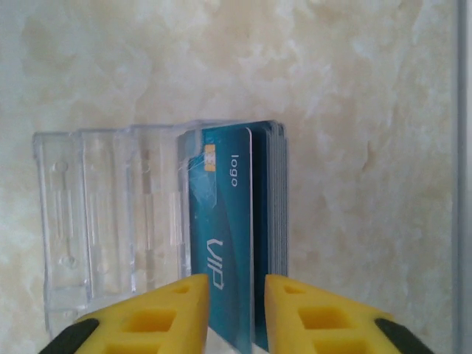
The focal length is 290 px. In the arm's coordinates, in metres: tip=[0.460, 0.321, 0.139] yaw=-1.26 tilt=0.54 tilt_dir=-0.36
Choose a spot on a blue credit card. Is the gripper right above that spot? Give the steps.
Blue credit card: pixel (220, 172)
Where the gripper would land: (213, 263)
Gap right in the picture ≈ 0.002 m
Gap up in the picture ≈ 0.037 m
Picture right, in the arm's axes = (cos(yaw), sin(yaw)) = (cos(-1.26), sin(-1.26)) = (0.306, -0.952)
Picture up, in the arm's axes = (-sin(yaw), cos(yaw)) = (0.952, 0.306)
Move = gap right × picture right + gap up × picture up = 0.002 × (0.306, -0.952) + 0.037 × (0.952, 0.306) = (0.036, 0.009) m
New position = tip + move = (0.460, 0.321) + (0.036, 0.009) = (0.496, 0.330) m
Length of the move = √(0.036² + 0.009²) = 0.037 m
Lined up (within 0.02 m)? 0.037 ≥ 0.02, so no
